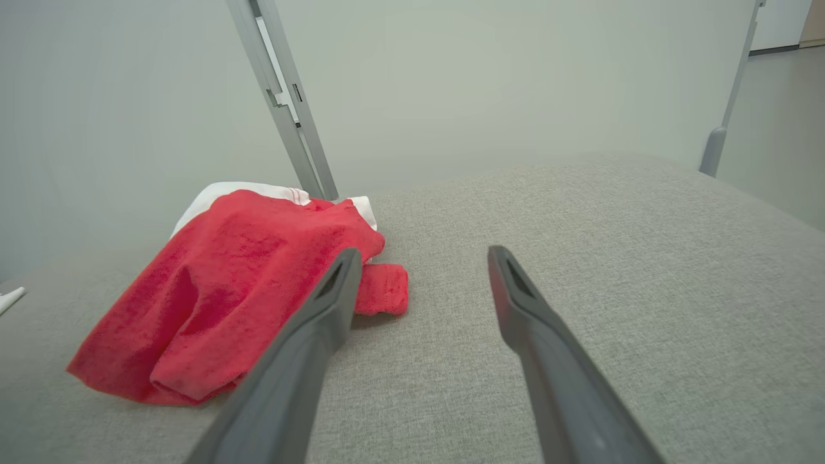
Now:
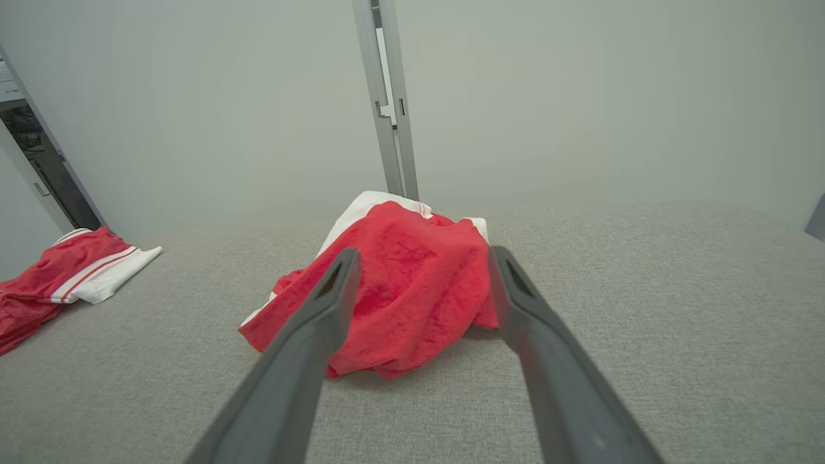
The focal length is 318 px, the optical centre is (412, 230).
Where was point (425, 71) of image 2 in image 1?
[316, 52]
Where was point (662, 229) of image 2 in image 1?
[557, 182]
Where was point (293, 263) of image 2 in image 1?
hidden
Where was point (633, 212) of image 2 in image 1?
[531, 171]
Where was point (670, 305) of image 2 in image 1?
[561, 256]
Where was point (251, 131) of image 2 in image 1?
[133, 139]
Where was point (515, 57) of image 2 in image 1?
[408, 28]
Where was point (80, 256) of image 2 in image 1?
out of view
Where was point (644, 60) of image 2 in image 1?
[533, 21]
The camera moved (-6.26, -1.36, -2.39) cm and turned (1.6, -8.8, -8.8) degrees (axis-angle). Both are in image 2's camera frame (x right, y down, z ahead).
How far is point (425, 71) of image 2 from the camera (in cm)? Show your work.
Match in image 1: (316, 52)
Lens distortion: small
Corrected for the turn = (316, 52) rotated by (-1.6, 8.8, 8.8) degrees = (394, 60)
Shift in x = 394 − 425 = -31 px
Pixels from centre = 394 − 412 = -18 px
Depth = (focal length × move right − pixels from centre × move ahead) / shift = (318 × (-6.26) − (-18) × (-2.39)) / (-31) = (-1990.68 − 43.02) / (-31) = -2033.7 / (-31) = 65.6 cm
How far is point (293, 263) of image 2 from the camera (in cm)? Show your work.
Match in image 1: hidden, so can't triangulate
Depth by eye ≈ 39.1 cm
